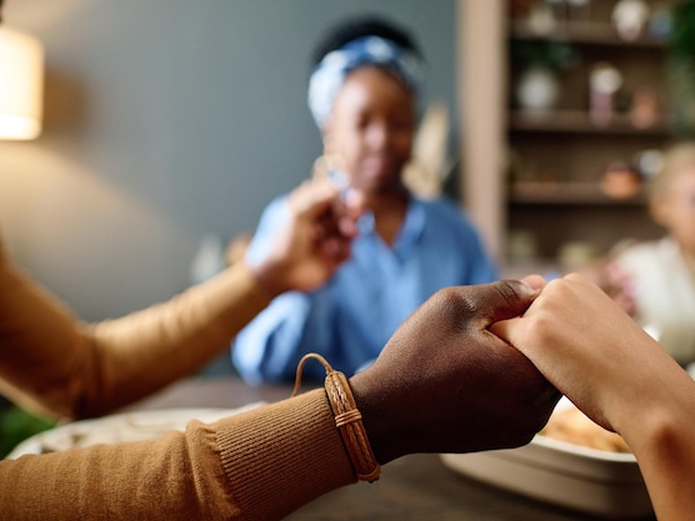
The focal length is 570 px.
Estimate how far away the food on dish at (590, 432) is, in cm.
58.8
